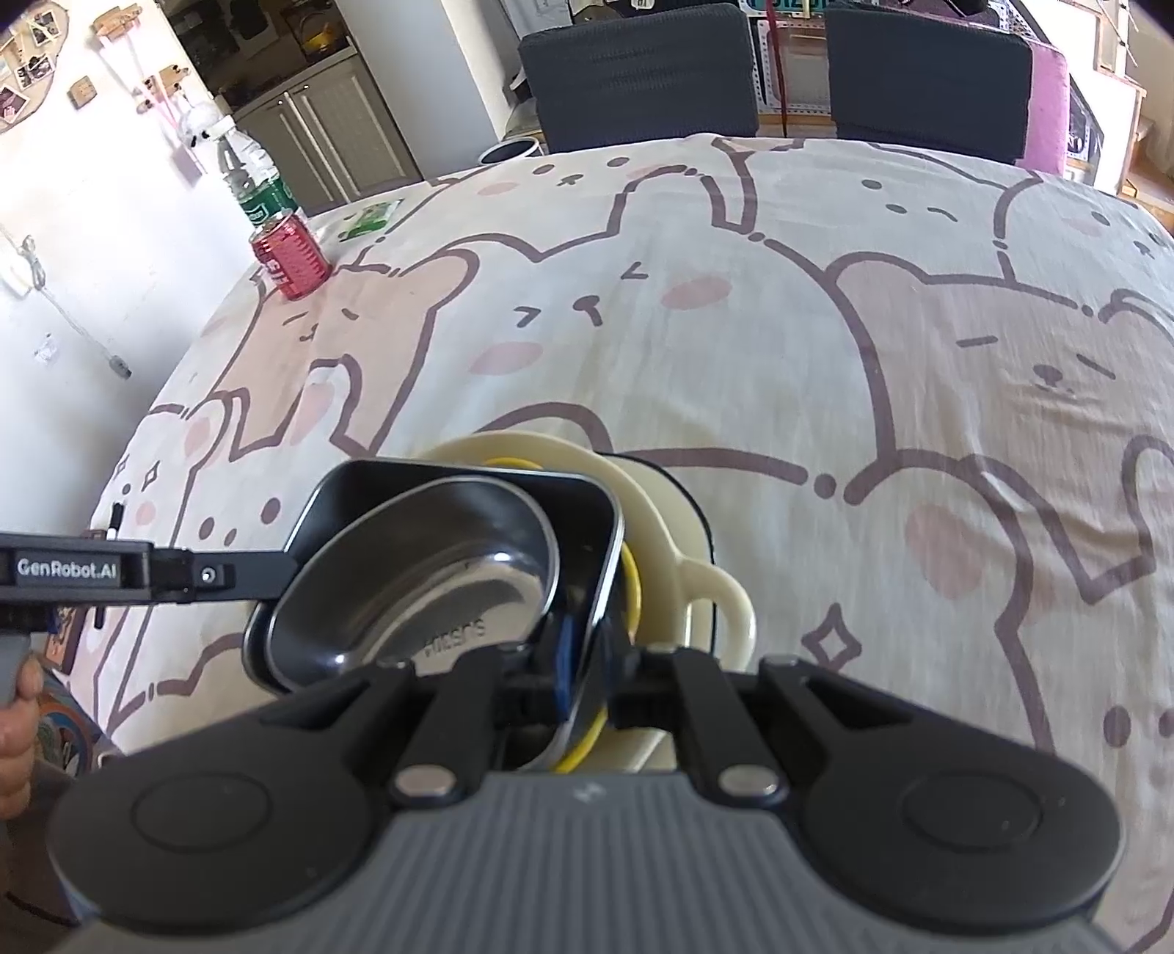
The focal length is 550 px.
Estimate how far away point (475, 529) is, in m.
0.181
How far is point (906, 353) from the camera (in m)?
0.291
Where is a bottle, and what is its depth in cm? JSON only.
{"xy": [253, 180], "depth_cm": 47.2}
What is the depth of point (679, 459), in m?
0.294
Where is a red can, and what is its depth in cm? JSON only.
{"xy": [290, 253], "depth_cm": 48.5}
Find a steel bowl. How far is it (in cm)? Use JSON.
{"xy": [434, 579], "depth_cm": 19.0}
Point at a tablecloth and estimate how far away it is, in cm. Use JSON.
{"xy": [807, 330], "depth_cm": 31.9}
